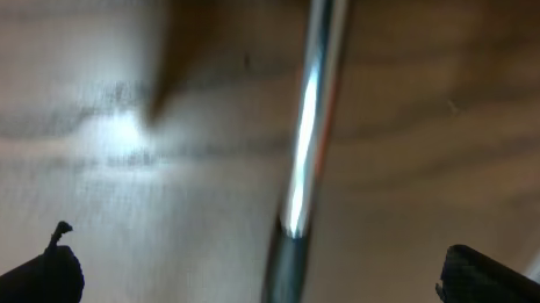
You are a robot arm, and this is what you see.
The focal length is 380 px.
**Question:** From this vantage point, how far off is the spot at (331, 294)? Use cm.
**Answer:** 16.3

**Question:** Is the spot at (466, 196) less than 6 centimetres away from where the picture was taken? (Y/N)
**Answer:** N

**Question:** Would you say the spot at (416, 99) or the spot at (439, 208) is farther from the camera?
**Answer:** spot at (439, 208)

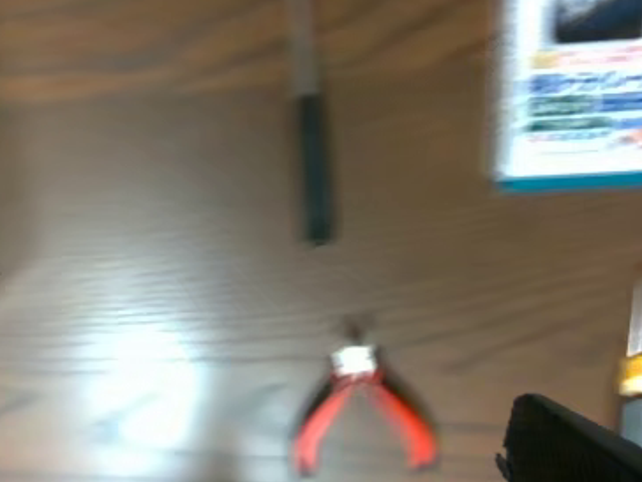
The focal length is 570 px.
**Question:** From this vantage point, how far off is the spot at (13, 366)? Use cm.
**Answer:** 33.9

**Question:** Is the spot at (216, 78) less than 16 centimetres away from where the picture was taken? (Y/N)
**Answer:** N

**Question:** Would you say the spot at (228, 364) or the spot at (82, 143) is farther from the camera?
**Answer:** spot at (228, 364)

